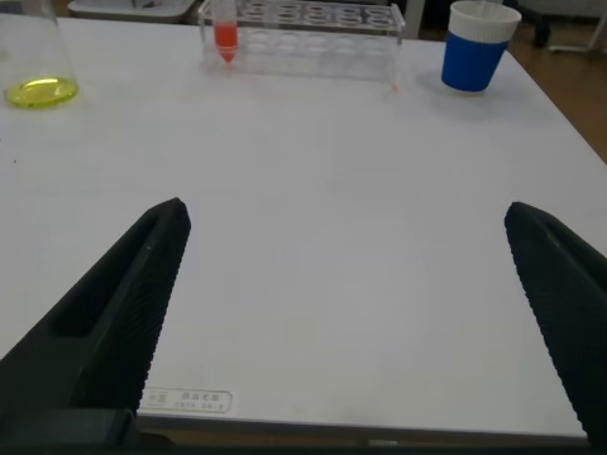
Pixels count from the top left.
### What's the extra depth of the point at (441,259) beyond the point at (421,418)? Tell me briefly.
85 millimeters farther.

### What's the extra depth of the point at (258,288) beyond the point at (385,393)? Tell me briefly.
51 millimeters farther.

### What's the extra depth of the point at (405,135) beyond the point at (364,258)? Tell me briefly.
128 millimeters farther.

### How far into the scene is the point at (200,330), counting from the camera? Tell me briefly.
252 millimeters from the camera.

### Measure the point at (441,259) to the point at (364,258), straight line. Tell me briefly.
58 millimeters

